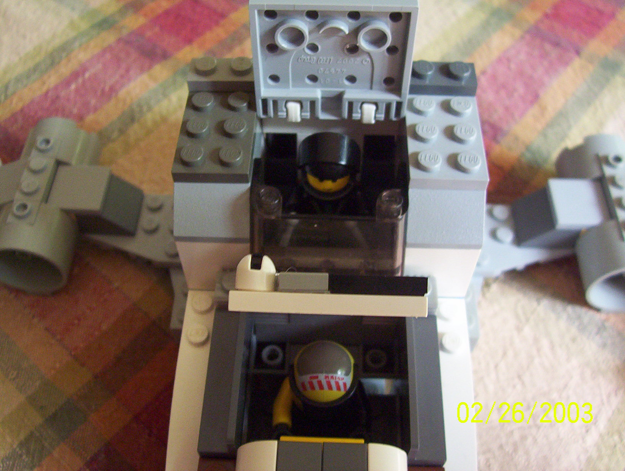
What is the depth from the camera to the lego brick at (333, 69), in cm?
15.8
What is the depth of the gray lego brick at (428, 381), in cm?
16.2
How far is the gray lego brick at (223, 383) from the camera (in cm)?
16.3
